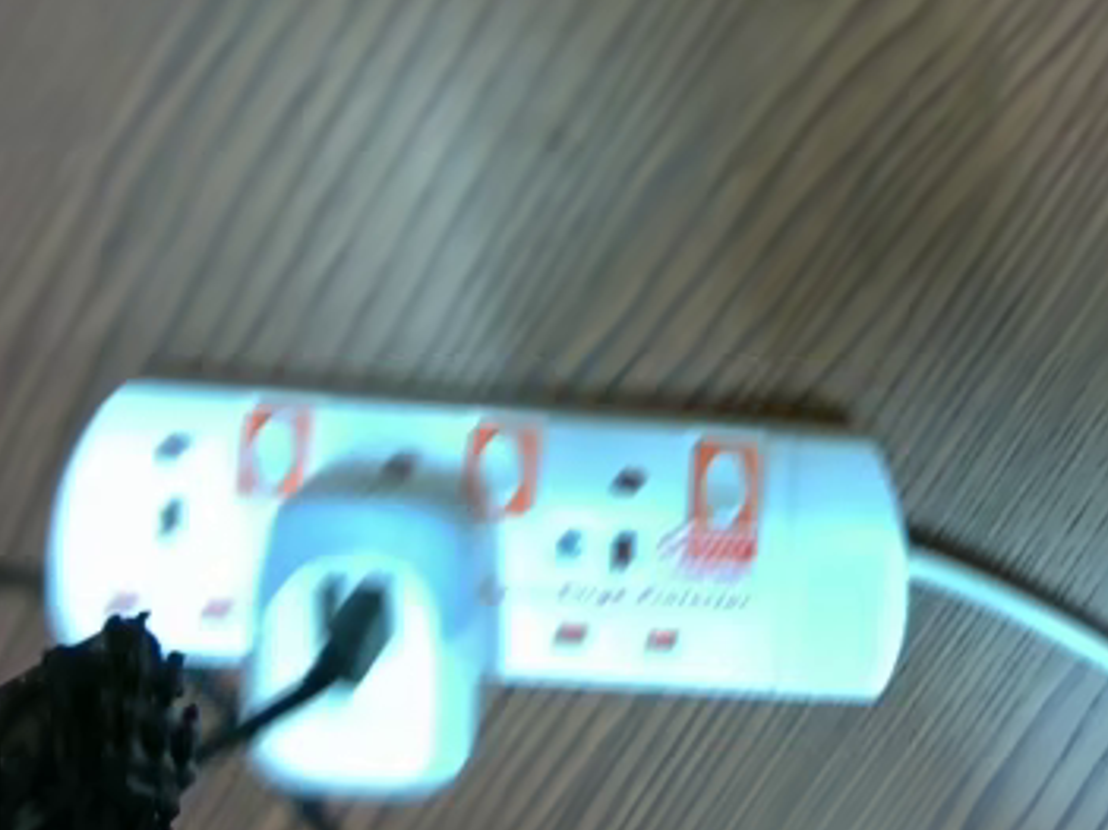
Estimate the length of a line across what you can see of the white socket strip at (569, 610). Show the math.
Real size ≈ 20.6 cm
Edge pixels: (47, 573), (900, 635)
Apparent size = sqrt((900 - 47)^2 + (635 - 573)^2) = 855 px
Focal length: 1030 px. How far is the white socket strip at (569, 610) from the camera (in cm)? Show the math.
Distance from the camera = focal length * real size / apparent size = 1030 * 20.6 / 855 = 24.8 cm
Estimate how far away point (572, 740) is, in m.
0.280
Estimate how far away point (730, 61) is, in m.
0.259
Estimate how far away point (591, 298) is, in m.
0.264
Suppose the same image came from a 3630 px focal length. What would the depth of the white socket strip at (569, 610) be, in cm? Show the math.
Distance from the camera = focal length * real size / apparent size = 3630 * 20.6 / 855 = 87.5 cm
